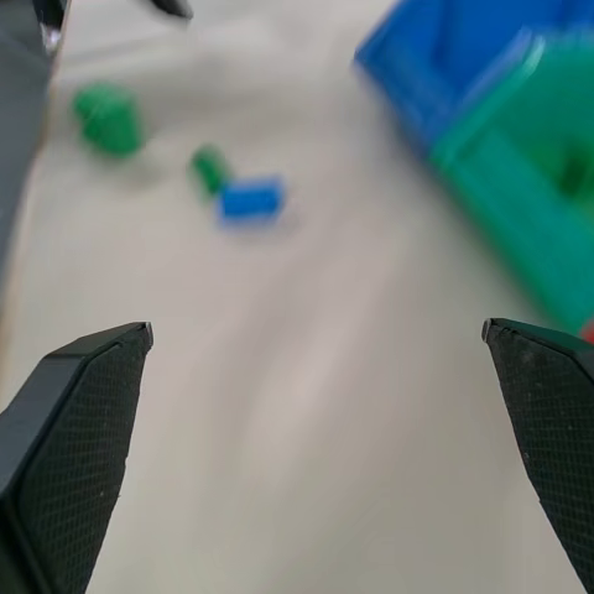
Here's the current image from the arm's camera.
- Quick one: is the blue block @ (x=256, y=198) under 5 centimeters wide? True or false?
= true
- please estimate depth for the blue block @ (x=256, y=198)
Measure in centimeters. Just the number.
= 24.2
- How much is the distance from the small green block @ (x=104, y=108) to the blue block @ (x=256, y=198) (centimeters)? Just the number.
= 10.0
